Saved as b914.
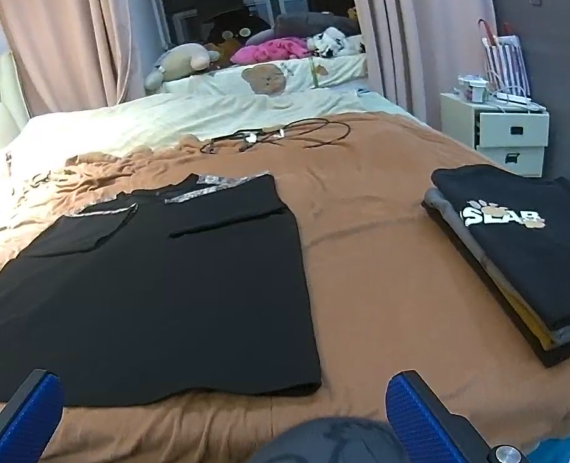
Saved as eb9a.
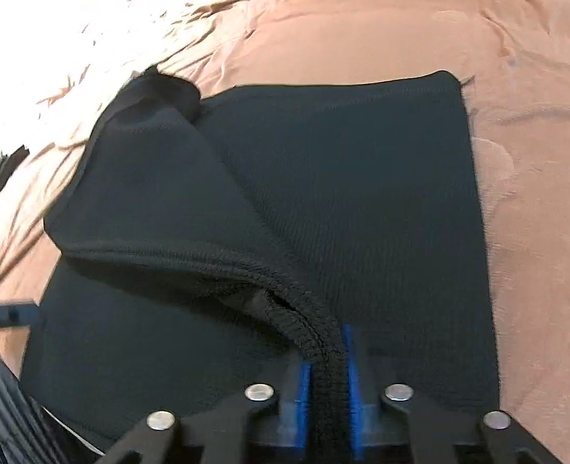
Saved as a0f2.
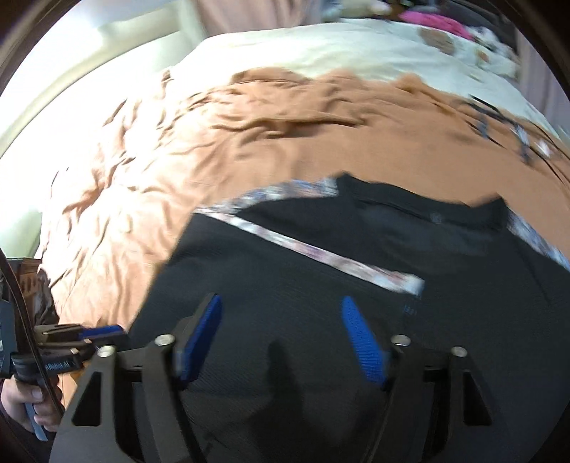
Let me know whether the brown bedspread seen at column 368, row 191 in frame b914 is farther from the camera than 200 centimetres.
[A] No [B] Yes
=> [A] No
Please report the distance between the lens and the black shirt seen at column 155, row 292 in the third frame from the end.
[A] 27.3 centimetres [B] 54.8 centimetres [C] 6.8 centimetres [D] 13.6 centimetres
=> [B] 54.8 centimetres
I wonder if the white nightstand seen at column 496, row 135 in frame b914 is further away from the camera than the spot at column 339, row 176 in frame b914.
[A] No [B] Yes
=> [B] Yes
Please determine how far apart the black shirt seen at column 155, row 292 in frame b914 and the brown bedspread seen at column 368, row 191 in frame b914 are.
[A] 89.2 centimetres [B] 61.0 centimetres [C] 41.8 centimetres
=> [C] 41.8 centimetres
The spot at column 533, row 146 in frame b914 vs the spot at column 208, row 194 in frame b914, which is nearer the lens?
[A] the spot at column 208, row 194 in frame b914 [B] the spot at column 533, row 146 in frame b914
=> [A] the spot at column 208, row 194 in frame b914
